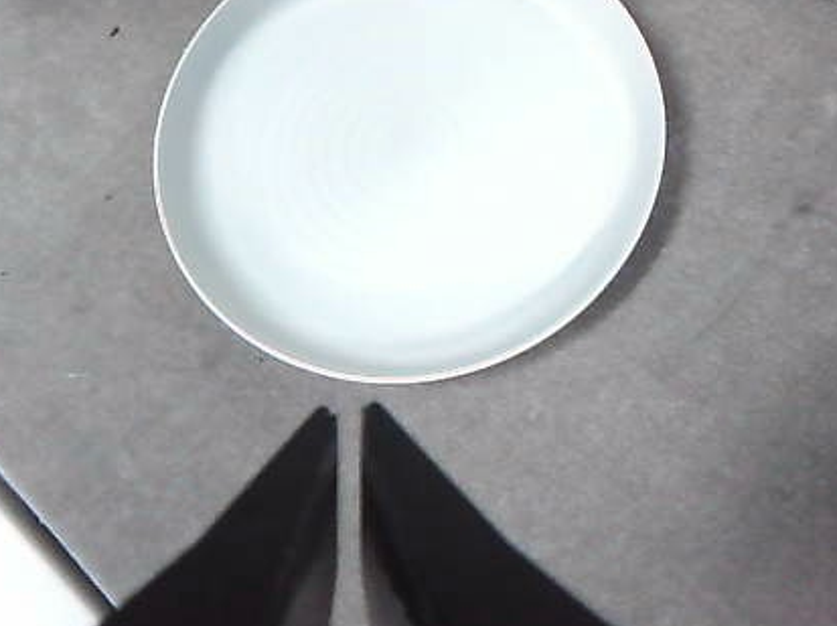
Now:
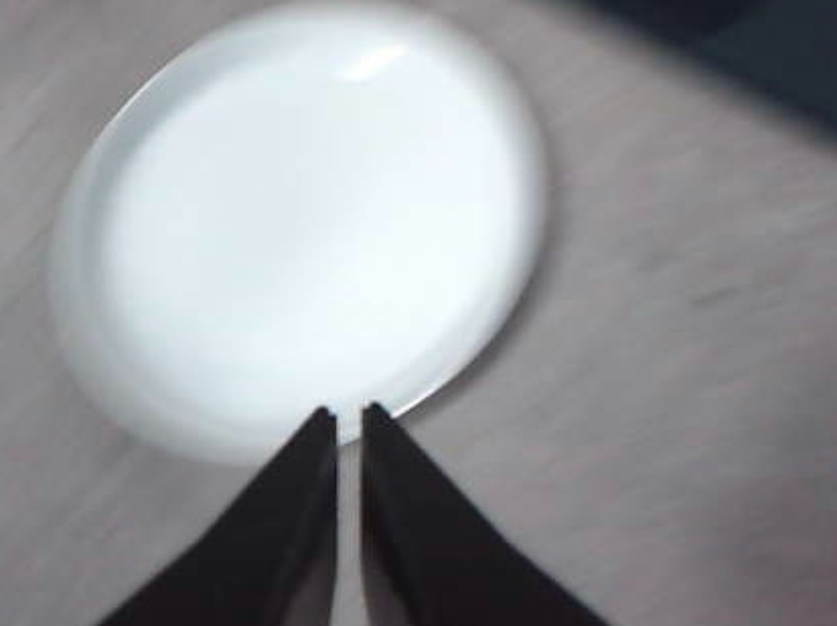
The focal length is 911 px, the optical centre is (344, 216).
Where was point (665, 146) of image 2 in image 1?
[808, 88]
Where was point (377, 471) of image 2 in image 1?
on the gripper
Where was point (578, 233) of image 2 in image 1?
[702, 179]
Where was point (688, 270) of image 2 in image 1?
[824, 227]
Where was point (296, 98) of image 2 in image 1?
[396, 12]
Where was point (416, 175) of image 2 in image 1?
[524, 104]
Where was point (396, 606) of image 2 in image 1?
on the gripper
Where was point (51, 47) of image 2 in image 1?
out of view
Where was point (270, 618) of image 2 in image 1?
on the gripper
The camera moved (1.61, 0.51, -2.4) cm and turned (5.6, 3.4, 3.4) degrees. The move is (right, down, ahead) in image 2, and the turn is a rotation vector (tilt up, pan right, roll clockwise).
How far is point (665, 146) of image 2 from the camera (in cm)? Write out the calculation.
In image 1: (808, 88)
Lens distortion: small
With the camera's turn undone = (808, 88) rotated by (-5.6, -3.4, -3.4) degrees = (732, 155)
Parallax in x = 732 − 665 = 67 px
Pixels from centre = 732 − 344 = 388 px
Depth = (focal length × move right − pixels from centre × move ahead) / parallax = (911 × 1.61 − 388 × (-2.4)) / 67 = (1466.71 − (-931.2)) / 67 = 2397.91 / 67 = 35.8 cm
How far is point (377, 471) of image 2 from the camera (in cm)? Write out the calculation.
In image 1: it moves with the camera, so can't triangulate
Estimated depth ≈ 10.1 cm
